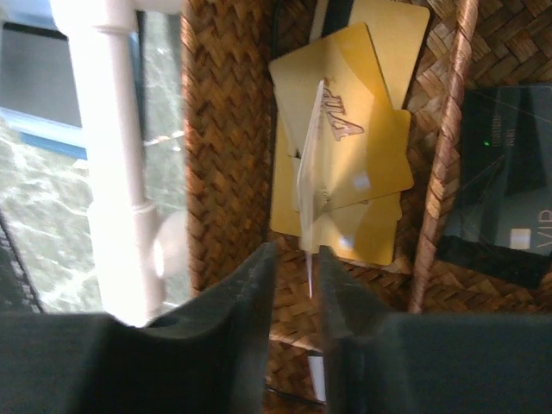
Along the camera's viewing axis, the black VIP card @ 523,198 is 0.171 m out.
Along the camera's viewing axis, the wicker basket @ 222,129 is 0.166 m out.
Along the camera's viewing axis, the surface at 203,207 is 0.162 m out.
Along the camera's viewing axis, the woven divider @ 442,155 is 0.113 m out.
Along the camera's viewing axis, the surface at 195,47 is 0.139 m out.
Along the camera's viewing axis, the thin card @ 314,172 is 0.208 m out.
